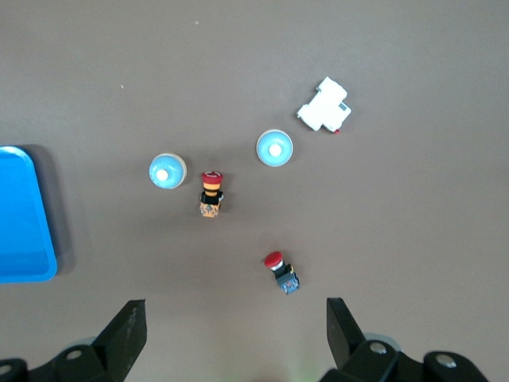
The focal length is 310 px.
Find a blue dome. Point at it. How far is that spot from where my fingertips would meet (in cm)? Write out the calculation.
Where the fingertips would meet: pixel (236, 304), depth: about 16.4 cm
Blue dome: pixel (169, 170), depth: about 52.4 cm
Ahead = object depth - fingertip depth = 52.4 - 16.4 = 36.0 cm
Right of the fingertips: about -13.8 cm
Down from the fingertips: about -9.6 cm
Straight-line distance = sqrt(ahead^2 + right^2 + down^2) = sqrt(36.0^2 + (-13.8)^2 + (-9.6)^2) = 39.7 cm
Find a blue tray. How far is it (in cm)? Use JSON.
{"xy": [27, 254], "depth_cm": 61.3}
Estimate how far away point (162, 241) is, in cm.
59.9
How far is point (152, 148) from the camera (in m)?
0.554
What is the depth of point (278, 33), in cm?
49.9
